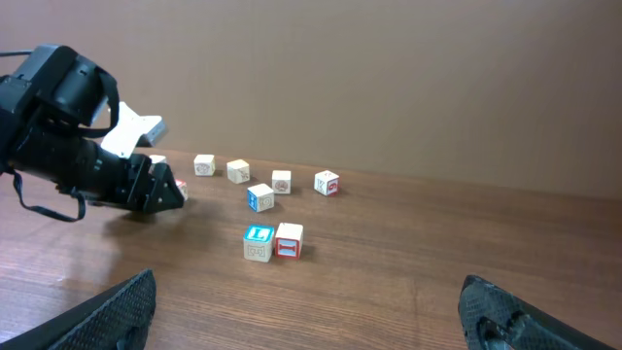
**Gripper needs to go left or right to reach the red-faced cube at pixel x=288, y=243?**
Going by the photo, left.

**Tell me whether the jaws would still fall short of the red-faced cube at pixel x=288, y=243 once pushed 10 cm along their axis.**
yes

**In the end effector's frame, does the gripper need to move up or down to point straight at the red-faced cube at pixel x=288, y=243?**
The gripper should go down.

